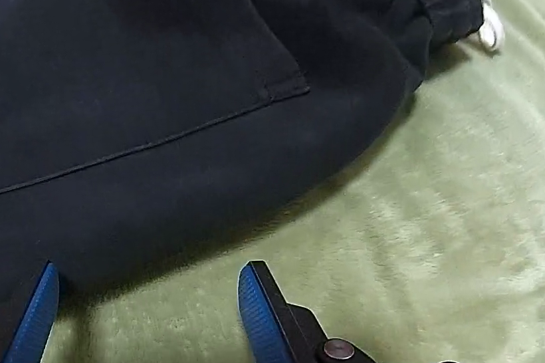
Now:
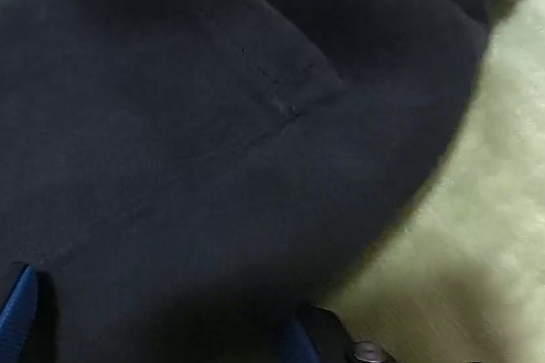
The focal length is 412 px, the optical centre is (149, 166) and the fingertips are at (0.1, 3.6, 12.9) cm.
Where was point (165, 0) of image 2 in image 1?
[188, 3]
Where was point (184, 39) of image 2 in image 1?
[197, 38]
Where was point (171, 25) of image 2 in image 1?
[189, 22]
